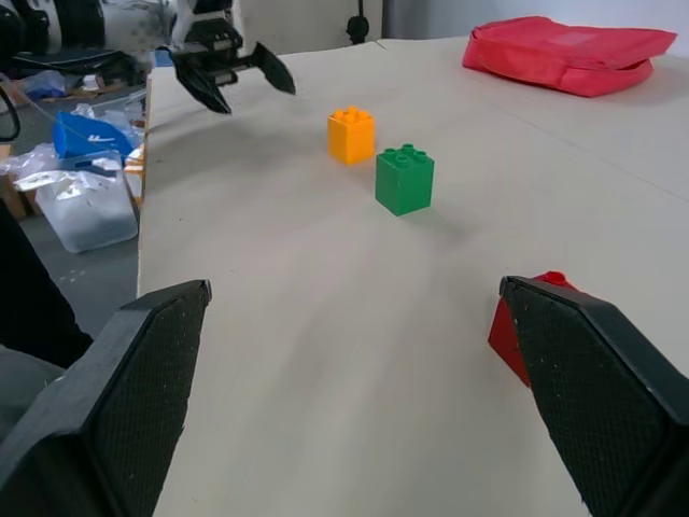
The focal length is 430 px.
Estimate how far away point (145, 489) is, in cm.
6.6
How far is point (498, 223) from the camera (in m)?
0.303
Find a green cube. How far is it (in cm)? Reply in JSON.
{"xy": [403, 169], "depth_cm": 29.5}
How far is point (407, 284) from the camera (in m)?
0.252
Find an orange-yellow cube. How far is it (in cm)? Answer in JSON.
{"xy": [352, 126], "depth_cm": 36.6}
